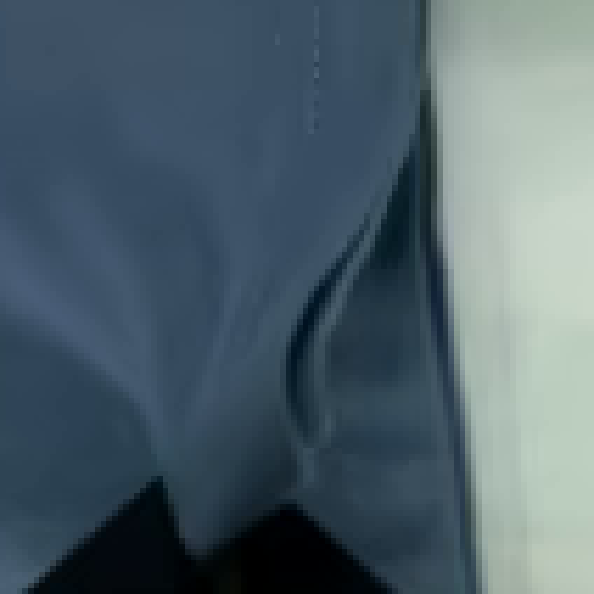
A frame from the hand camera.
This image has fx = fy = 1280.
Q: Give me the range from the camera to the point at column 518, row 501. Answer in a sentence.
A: Looking through the camera, the point at column 518, row 501 is about 22 cm away.
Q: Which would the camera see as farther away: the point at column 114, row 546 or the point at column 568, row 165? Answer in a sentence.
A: Looking at the point at column 114, row 546 and the point at column 568, row 165, the one further back is the point at column 568, row 165.
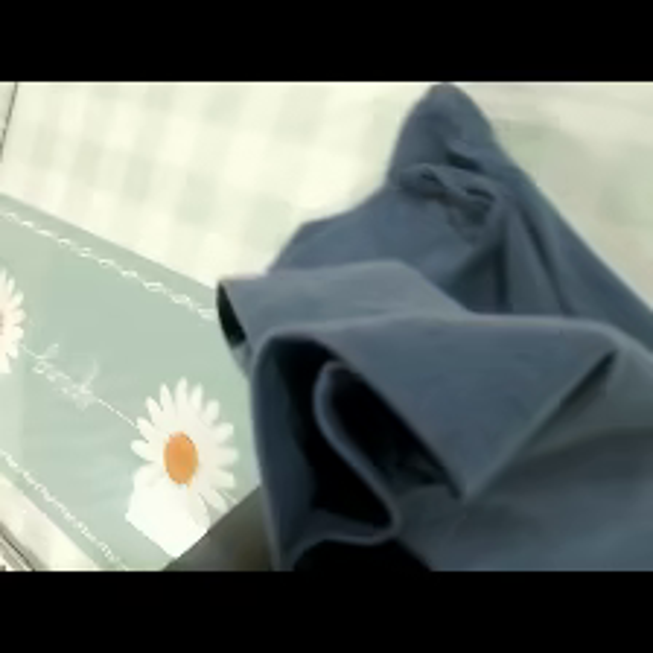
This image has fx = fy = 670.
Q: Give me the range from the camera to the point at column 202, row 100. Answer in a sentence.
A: Looking through the camera, the point at column 202, row 100 is about 53 cm away.
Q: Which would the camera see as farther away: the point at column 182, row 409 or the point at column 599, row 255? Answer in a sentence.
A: Looking at the point at column 182, row 409 and the point at column 599, row 255, the one further back is the point at column 182, row 409.
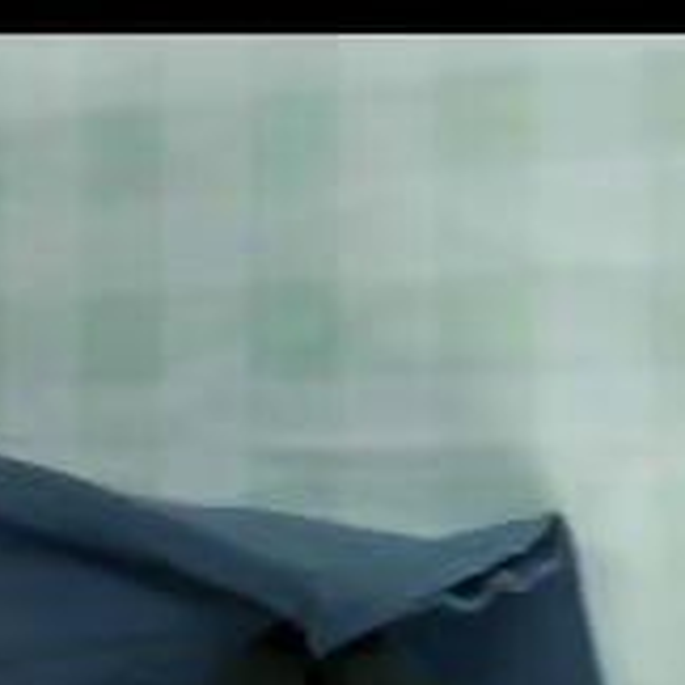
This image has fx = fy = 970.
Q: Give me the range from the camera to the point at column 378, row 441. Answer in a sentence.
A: Looking through the camera, the point at column 378, row 441 is about 40 cm away.
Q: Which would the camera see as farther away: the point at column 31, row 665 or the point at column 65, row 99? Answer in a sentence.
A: Looking at the point at column 31, row 665 and the point at column 65, row 99, the one further back is the point at column 65, row 99.
